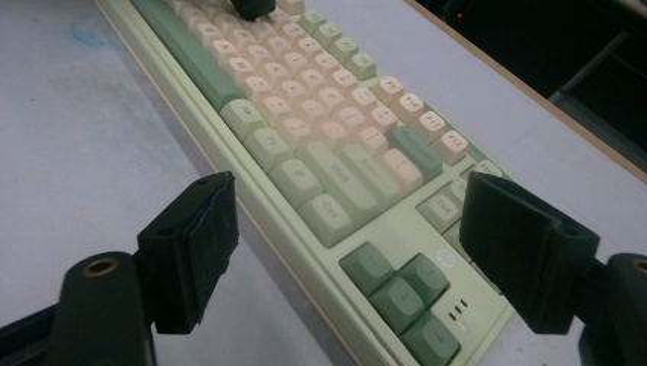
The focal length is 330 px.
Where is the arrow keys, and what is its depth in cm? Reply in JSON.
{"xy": [405, 293], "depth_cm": 13.6}
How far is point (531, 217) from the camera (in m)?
0.07
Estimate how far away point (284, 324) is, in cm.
14.1
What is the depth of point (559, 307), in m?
0.07
